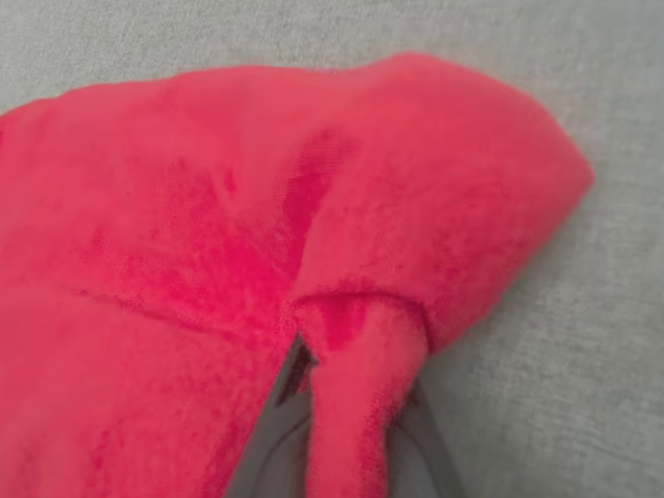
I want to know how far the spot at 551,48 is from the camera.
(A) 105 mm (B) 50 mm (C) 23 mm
(A)
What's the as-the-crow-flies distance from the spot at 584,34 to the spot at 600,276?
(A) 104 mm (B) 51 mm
(B)
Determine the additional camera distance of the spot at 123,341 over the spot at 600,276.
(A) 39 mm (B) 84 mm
(A)
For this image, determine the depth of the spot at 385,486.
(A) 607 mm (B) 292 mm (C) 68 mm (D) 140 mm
(C)
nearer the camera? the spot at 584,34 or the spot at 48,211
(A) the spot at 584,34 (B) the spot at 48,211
(A)
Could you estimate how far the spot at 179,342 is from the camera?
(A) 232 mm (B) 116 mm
(B)
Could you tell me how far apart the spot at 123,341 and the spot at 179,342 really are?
18 mm
